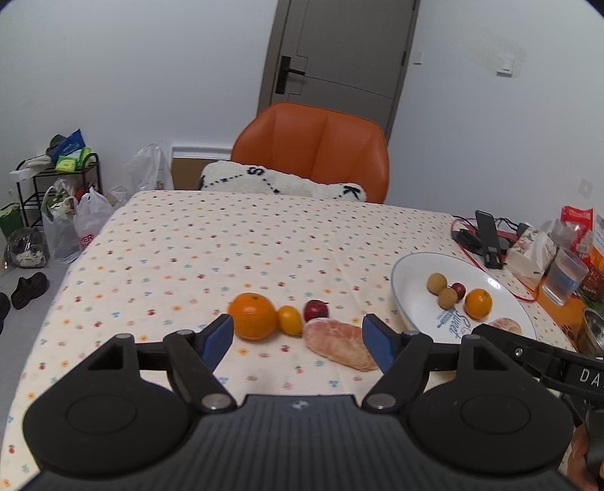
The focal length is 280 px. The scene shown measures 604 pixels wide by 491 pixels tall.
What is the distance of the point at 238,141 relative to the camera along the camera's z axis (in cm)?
79.5

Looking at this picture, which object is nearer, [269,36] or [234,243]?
[234,243]

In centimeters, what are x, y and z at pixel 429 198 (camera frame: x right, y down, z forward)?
(70.3, -29.1, 139.2)

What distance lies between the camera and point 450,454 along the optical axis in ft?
0.122

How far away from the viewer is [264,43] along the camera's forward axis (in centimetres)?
127.2

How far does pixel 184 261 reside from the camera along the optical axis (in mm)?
313

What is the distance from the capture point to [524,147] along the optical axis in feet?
2.541

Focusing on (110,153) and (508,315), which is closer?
(508,315)

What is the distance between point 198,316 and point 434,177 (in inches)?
56.77

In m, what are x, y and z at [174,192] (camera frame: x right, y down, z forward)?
(-0.226, -0.107, 0.466)

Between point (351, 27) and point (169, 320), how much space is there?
1818 mm

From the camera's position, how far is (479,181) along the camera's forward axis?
1040mm

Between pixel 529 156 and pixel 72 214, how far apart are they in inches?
83.11

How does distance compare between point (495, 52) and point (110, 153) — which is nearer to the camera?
point (495, 52)

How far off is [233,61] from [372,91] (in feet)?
2.893

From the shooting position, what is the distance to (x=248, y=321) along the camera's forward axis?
22.4 cm

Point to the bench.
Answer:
[227,242]

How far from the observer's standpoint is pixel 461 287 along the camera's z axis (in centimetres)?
31.7
